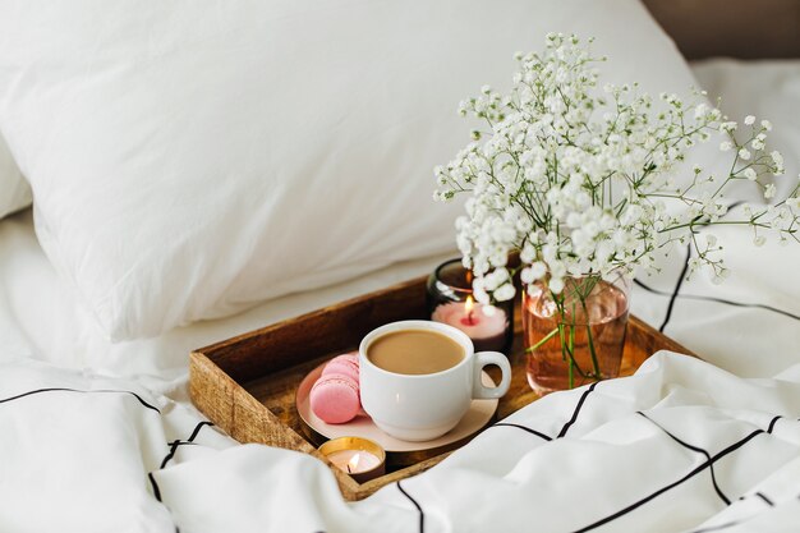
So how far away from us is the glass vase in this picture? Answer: Around 4ft.
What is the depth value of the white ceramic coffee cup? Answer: Around 4ft.
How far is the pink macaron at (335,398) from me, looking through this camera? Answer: Around 4ft.
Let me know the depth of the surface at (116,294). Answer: Around 4ft.
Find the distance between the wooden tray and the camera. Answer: Around 4ft.
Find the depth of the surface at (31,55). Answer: Around 5ft.
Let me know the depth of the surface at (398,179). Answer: Around 5ft.
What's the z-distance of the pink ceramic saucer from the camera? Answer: Around 4ft.
